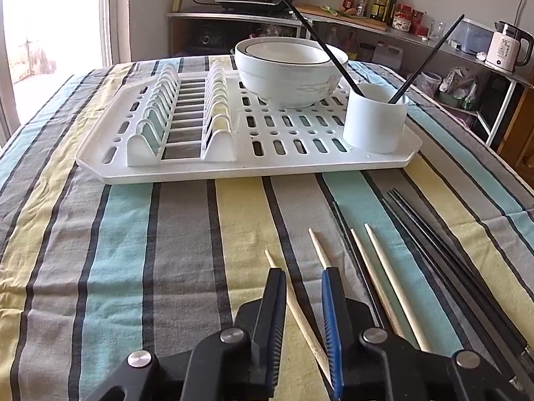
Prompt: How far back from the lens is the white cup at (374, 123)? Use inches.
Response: The white cup at (374, 123) lies at roughly 12.2 inches from the camera.

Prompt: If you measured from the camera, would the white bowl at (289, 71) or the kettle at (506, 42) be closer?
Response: Of the white bowl at (289, 71) and the kettle at (506, 42), the shallower in depth is the white bowl.

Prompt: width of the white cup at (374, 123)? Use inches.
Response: The breadth of the white cup at (374, 123) is about 2.5 inches.

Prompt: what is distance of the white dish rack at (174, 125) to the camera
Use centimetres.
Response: The camera is separated from the white dish rack at (174, 125) by 33.6 centimetres.

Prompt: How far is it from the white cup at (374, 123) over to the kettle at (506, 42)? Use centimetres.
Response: The actual distance between the white cup at (374, 123) and the kettle at (506, 42) is close to 126.2 centimetres.

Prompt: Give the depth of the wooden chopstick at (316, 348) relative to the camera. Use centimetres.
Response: From the viewpoint of this photo, the wooden chopstick at (316, 348) is 16.9 centimetres away.

